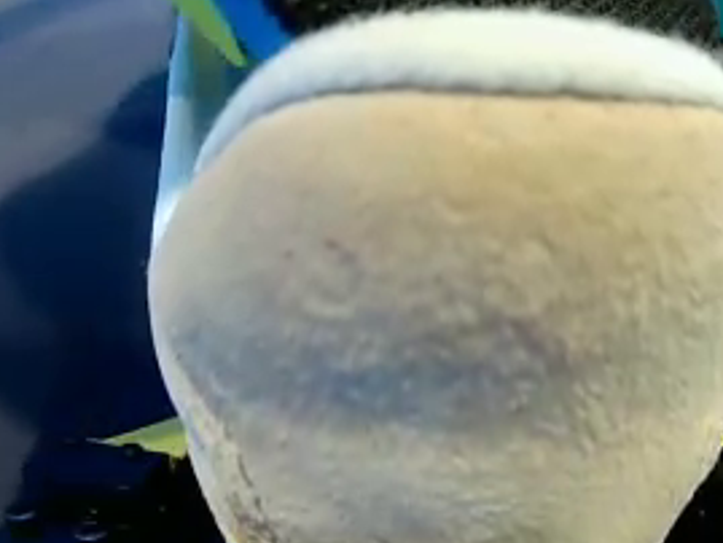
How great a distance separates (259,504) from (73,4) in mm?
489

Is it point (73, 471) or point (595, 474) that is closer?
point (595, 474)

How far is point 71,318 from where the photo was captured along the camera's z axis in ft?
0.57

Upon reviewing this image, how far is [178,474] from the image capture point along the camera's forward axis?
0.271 ft

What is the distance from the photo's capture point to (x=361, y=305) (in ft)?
0.14

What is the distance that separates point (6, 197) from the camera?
0.22 m

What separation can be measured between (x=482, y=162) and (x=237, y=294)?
23mm

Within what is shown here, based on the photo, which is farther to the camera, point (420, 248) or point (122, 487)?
point (122, 487)

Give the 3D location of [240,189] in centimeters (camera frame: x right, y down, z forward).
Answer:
(-1.0, -0.7, 4.7)

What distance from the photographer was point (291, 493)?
0.166ft

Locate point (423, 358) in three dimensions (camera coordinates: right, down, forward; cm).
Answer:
(0.5, 0.7, 4.3)

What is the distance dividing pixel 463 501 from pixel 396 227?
0.080ft

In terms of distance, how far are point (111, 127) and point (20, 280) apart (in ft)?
0.33

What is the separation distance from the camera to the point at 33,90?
0.29 metres

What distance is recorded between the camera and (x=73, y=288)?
183mm

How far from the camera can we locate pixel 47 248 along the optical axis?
0.20m

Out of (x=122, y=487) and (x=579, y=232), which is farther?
(x=122, y=487)

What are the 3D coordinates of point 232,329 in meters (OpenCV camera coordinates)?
(-0.011, 0.005, 0.049)

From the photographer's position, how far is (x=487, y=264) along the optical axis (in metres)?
0.04
